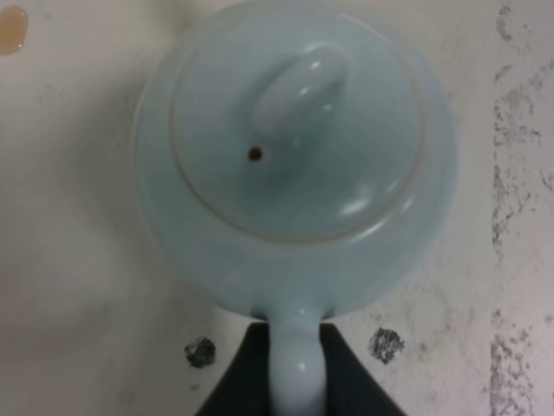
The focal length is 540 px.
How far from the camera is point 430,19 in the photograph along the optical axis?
196mm

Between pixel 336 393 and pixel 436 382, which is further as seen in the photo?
pixel 436 382

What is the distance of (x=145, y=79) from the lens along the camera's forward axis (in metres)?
0.192

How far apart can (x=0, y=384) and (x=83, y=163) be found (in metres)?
0.077

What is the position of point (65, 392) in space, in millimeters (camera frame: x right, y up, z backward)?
(-68, -60, -178)

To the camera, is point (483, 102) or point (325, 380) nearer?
point (325, 380)

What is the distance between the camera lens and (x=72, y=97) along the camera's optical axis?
191 millimetres

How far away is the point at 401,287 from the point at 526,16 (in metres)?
0.107

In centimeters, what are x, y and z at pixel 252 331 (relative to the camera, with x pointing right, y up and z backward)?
(-0.5, -2.6, -11.4)

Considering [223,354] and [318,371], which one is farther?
[223,354]

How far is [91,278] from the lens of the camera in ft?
0.600

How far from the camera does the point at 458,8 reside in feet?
0.644

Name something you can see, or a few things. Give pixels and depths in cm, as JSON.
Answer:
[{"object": "handle", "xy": [295, 378], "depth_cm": 9.1}]

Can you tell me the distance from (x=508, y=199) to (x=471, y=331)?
47mm

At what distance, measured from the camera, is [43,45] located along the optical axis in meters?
0.193

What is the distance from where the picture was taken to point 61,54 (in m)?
0.193

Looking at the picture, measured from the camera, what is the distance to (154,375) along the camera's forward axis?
0.179m

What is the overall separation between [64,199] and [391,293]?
0.115 meters
